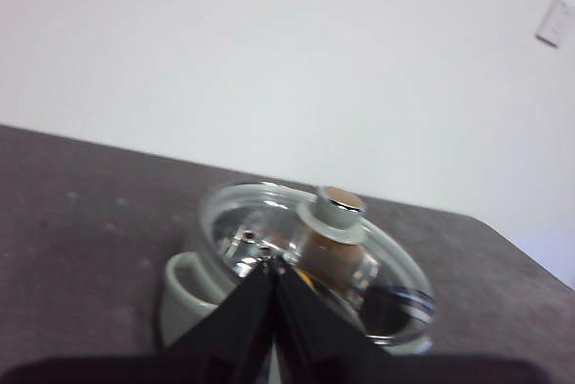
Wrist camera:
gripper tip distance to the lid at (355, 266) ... 34 centimetres
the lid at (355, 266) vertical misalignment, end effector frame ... down 17 centimetres
